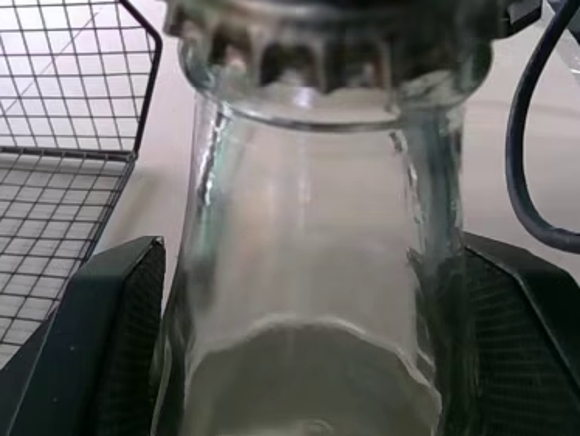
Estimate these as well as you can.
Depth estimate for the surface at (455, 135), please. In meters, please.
Roughly 0.071 m from the viewpoint.
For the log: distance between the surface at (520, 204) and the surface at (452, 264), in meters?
Roughly 0.219 m.
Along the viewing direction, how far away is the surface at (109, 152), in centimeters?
Estimated at 32.5 cm.
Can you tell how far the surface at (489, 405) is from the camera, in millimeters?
About 80 mm from the camera.
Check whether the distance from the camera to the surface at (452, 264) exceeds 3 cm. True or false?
True
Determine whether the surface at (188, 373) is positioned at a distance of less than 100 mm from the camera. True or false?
True
